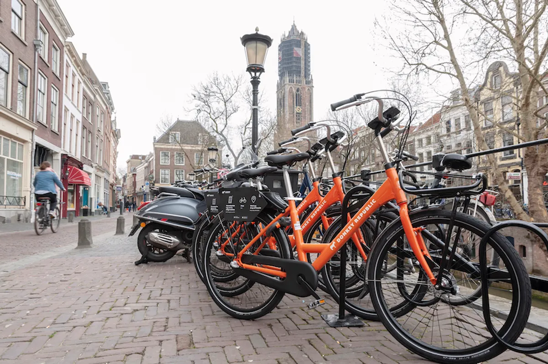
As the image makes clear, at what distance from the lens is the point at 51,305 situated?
11.7ft

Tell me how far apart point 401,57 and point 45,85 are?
1770cm

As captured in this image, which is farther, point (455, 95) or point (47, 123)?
point (47, 123)

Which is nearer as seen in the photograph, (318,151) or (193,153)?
(318,151)

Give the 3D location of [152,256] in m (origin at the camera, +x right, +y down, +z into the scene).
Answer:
(-1.84, 1.13, 5.79)

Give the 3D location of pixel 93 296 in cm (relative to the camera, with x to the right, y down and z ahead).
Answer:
(-184, 117, 390)

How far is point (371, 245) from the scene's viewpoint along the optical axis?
3.25 m

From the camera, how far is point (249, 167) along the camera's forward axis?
3.99m

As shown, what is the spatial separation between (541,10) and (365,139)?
486 inches

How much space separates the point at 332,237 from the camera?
3.17m

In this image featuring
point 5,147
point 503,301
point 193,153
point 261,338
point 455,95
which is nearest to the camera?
point 503,301

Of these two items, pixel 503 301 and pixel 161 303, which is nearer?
pixel 503 301

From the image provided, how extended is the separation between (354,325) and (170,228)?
3.42 metres

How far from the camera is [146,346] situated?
2594 millimetres

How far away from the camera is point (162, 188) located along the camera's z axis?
6.14 metres

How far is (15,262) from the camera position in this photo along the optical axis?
19.7 ft

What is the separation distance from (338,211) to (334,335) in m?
1.15

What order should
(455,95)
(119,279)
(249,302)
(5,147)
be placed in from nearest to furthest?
(249,302) < (119,279) < (455,95) < (5,147)

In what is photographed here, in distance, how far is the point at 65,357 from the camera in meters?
2.42

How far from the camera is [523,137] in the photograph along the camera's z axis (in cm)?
1067

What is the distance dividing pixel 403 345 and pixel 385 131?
1474 mm

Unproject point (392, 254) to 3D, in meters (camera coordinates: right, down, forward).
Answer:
(0.82, 0.50, 2.64)

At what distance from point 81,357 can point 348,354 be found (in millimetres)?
1693
